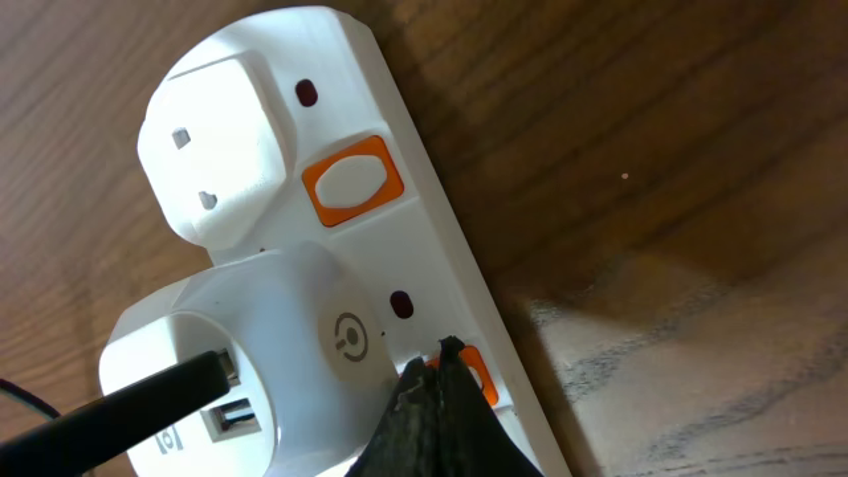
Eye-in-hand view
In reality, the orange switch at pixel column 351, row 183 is 2.1 centimeters wide.
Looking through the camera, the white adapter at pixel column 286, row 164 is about 10.1 centimeters away.
